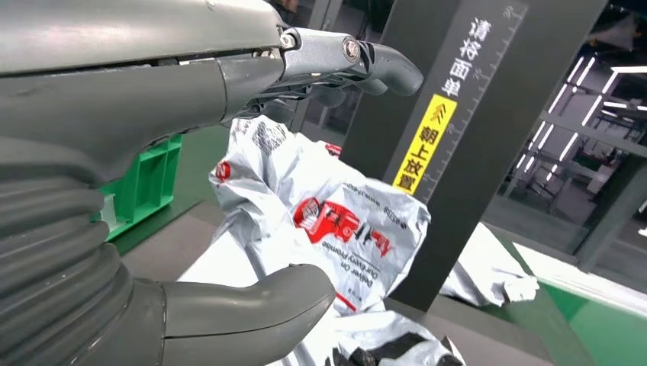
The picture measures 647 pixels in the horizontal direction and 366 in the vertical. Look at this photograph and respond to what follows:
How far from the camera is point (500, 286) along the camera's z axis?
0.426 meters

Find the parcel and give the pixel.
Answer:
(320, 221)
